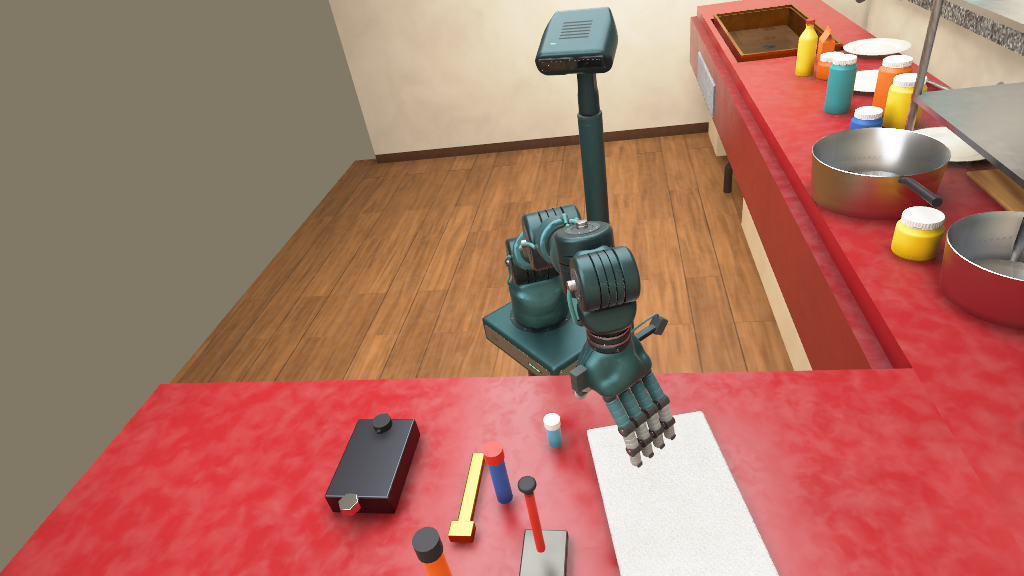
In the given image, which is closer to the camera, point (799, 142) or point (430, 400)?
point (430, 400)

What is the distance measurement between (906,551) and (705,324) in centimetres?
191.0

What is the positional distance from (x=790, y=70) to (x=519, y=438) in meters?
2.258

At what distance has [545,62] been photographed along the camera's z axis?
1125 millimetres

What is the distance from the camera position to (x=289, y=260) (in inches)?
151.67

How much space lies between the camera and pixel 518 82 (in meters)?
4.475

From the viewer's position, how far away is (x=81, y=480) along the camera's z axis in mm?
1224

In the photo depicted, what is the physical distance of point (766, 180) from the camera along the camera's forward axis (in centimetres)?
205.1

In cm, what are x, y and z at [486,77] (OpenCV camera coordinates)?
(-19.2, -158.5, 448.5)

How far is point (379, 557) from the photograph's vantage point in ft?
3.207

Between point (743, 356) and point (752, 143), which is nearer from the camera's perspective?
point (752, 143)

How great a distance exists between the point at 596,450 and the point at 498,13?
3860 millimetres

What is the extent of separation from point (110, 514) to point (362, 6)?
4.024 m

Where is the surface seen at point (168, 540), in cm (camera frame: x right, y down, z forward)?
(-61.6, 45.3, 106.9)

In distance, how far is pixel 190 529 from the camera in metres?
1.082

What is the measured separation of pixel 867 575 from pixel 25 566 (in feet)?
4.584

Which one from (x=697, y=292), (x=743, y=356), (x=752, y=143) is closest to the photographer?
(x=752, y=143)

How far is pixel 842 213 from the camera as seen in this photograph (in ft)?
5.230

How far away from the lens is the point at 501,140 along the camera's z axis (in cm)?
476.1

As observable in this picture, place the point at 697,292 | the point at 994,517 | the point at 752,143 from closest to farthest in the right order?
the point at 994,517 → the point at 752,143 → the point at 697,292

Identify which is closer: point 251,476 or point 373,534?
point 373,534

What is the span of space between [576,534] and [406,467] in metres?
0.337

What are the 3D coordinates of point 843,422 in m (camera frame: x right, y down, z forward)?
(0.587, 0.238, 1.055)
